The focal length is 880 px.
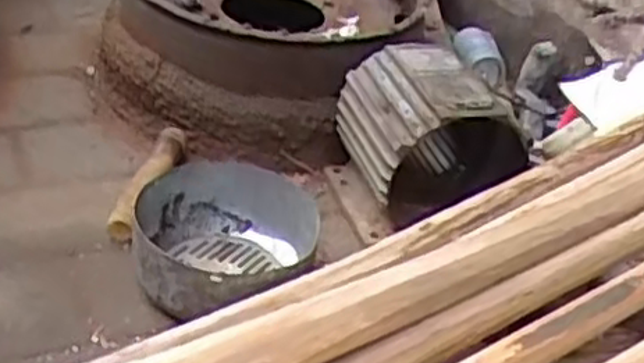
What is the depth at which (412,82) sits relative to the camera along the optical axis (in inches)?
36.82

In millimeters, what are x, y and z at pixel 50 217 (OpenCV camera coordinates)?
(-293, 39, 934)

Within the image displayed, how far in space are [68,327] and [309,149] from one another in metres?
0.388

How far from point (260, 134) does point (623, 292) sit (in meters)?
0.465

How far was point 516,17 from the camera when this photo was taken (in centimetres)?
124.8

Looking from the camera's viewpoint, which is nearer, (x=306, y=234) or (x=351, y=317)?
(x=351, y=317)

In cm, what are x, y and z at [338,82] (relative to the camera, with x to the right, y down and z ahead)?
(1.9, -11.6, 103.0)

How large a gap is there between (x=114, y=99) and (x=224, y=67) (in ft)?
0.599

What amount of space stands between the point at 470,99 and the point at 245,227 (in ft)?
0.892

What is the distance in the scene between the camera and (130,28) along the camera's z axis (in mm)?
1110

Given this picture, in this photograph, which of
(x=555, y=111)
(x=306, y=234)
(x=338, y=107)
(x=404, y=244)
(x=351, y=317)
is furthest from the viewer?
(x=555, y=111)

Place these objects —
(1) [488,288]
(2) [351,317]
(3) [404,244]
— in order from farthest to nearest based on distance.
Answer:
(3) [404,244]
(1) [488,288]
(2) [351,317]

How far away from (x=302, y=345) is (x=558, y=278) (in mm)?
255

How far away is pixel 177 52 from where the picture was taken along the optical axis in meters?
1.046

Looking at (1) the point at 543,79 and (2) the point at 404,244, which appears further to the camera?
(1) the point at 543,79

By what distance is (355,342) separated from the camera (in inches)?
26.23

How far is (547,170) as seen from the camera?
891 millimetres

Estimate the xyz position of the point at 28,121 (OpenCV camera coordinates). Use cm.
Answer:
(-37.1, -7.6, 109.1)

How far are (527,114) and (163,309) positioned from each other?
57.1cm

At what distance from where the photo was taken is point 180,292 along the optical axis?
77.8 centimetres

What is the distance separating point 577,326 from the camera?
727mm

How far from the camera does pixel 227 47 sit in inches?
40.06

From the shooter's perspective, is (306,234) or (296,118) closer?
(306,234)
